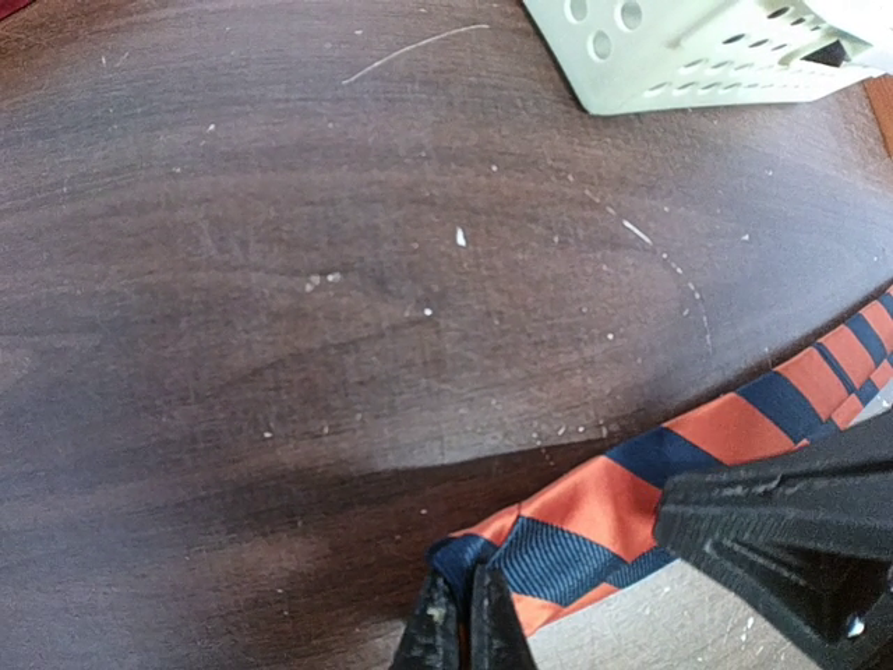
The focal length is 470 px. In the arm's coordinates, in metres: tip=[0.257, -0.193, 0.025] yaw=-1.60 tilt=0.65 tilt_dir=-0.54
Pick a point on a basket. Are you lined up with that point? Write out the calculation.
Basket: pixel (631, 55)
Spot straight below the gripper: (441, 564)
Error right in the image ≈ 0.042 m
Error up in the image ≈ 0.132 m
Image right, in the arm's axes = (cos(yaw), sin(yaw)) = (cos(-1.60), sin(-1.60)) = (-0.029, -1.000)
Image up, in the arm's axes = (-sin(yaw), cos(yaw)) = (1.000, -0.029)
Move = error right × image right + error up × image up = 0.042 × (-0.029, -1.000) + 0.132 × (1.000, -0.029) = (0.131, -0.046) m
Goal = tip + move = (0.257, -0.193) + (0.131, -0.046) = (0.388, -0.239) m
Distance to move = √(0.131² + (-0.046)²) = 0.139 m
Lined up (within 0.02 m)? 0.139 ≥ 0.02, so no
